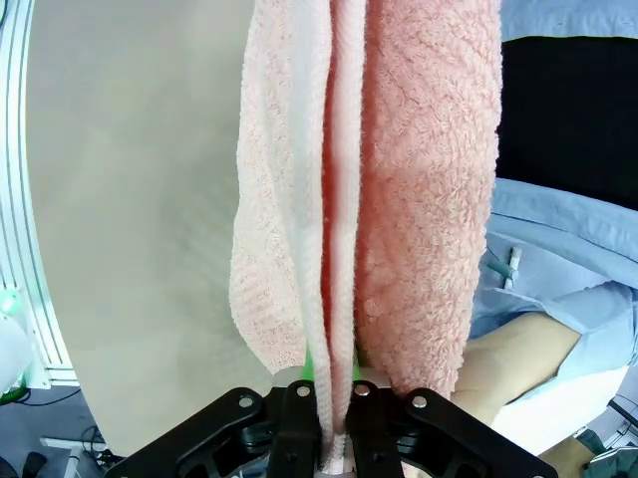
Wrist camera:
| depth reading for point [9, 257] | 0.507 meters. |
| viewer distance to point [77, 314] | 0.441 meters. |
| depth offset point [215, 187] relative to point [599, 99] | 0.168 meters. |
| camera depth of point [138, 292] | 0.459 meters. |
| Distance (point [138, 292], point [77, 314]) | 0.110 meters. |
| point [88, 330] depth (from camera) | 0.452 meters. |
| measured depth of point [69, 402] | 1.453 meters. |
| point [69, 402] / point [599, 99] distance | 2.243 meters. |
